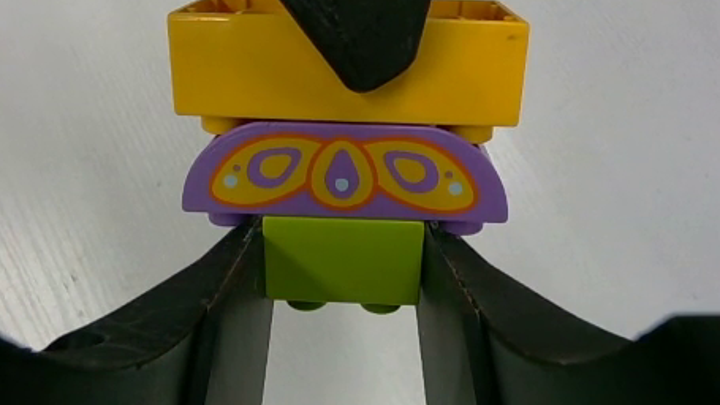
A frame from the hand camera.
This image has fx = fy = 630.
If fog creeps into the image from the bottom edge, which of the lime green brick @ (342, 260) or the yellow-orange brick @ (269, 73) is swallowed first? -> the lime green brick
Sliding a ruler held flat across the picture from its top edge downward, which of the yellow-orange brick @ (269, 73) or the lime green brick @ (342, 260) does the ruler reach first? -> the yellow-orange brick
